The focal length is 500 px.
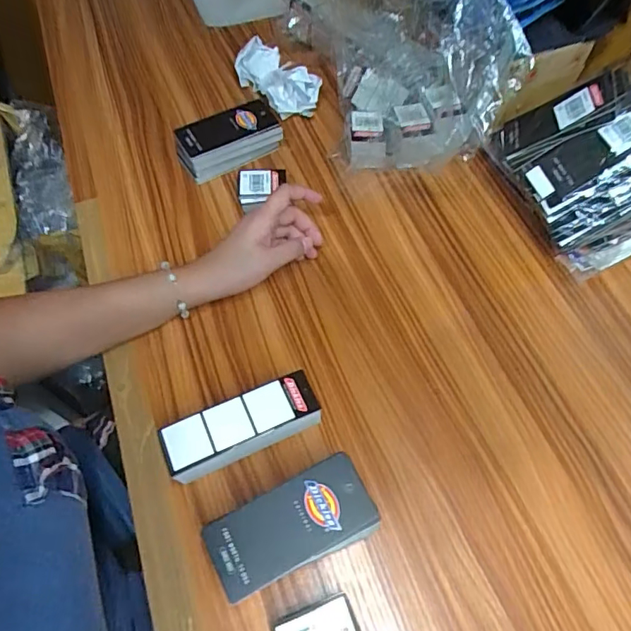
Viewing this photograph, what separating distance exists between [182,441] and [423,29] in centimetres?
52.1

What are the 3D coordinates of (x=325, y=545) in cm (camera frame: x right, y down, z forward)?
(0.6, 15.0, 32.8)

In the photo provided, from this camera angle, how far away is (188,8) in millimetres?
726

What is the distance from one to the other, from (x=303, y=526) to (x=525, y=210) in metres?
0.422

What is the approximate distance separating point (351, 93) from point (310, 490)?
43.9 centimetres

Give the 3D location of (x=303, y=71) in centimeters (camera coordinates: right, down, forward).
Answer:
(-1.4, -28.8, 59.5)

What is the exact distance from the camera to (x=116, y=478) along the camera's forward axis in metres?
0.495

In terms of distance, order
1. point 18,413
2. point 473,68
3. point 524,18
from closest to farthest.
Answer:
point 18,413 → point 473,68 → point 524,18

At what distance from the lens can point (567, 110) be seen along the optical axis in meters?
0.500

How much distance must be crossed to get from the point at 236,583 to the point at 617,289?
449 mm

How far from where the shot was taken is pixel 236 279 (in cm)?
45.4

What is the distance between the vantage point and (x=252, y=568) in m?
0.320

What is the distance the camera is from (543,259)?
1.752ft

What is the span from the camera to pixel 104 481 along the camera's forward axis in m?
0.491

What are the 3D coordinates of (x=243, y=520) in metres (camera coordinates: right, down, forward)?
(-0.047, 0.135, 0.332)

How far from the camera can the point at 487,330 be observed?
19.44 inches

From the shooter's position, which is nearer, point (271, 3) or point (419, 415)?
point (419, 415)

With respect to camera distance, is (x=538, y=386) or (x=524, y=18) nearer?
(x=538, y=386)

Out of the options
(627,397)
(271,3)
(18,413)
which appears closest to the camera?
(18,413)

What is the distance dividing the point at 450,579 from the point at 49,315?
0.375m

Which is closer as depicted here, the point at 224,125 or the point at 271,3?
the point at 224,125

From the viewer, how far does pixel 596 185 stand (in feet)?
1.553

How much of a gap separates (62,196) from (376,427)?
47.3 centimetres
